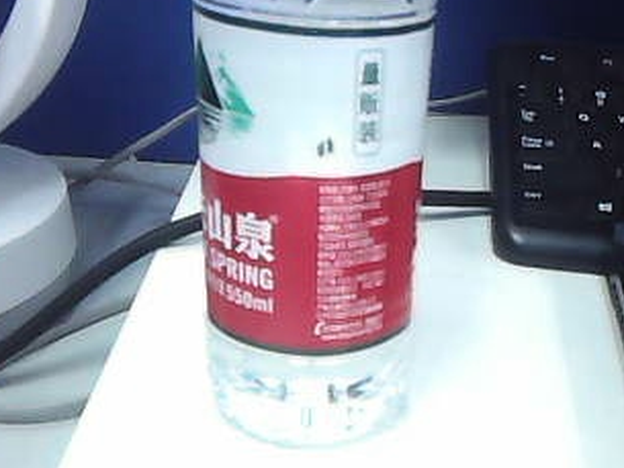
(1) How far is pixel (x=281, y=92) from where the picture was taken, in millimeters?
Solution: approximately 234 millimeters
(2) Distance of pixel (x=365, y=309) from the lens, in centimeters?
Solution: approximately 26.0 centimeters
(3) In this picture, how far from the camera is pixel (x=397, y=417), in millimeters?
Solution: approximately 288 millimeters
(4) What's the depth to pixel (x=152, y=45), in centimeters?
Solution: approximately 60.5 centimeters
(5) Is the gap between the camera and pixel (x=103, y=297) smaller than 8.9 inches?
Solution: no
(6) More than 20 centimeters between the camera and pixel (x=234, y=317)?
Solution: yes
